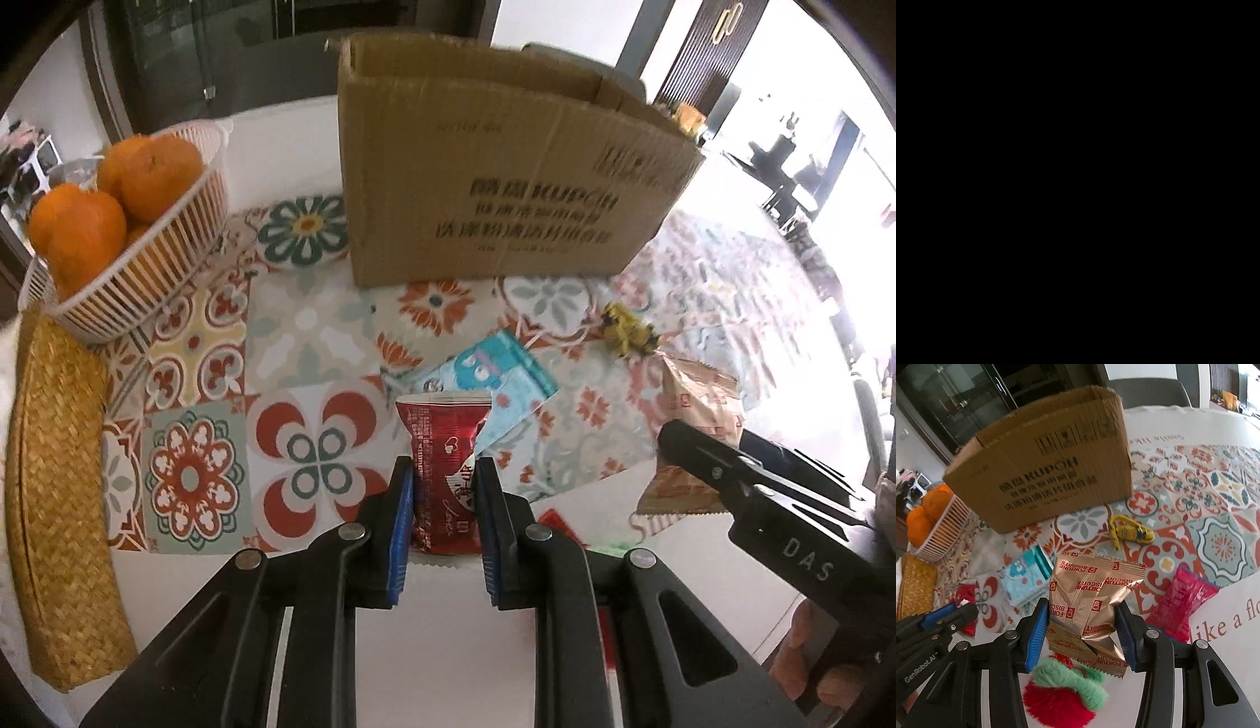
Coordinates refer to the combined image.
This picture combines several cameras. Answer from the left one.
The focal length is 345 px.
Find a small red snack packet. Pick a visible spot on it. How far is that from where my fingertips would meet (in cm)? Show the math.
Where the fingertips would meet: at (443, 470), depth: about 13.1 cm
Small red snack packet: at (443, 448), depth: about 11.1 cm
Ahead = object depth - fingertip depth = 11.1 - 13.1 = -2.0 cm
Right of the fingertips: about 0.0 cm
Down from the fingertips: about -1.3 cm
Distance = sqrt(ahead^2 + right^2 + down^2) = sqrt((-2.0)^2 + 0.0^2 + (-1.3)^2) = 2.4 cm
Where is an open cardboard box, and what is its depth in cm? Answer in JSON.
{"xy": [492, 185], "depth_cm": 16.7}
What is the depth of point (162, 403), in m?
0.185
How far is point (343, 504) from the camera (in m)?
0.183
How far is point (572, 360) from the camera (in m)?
0.241
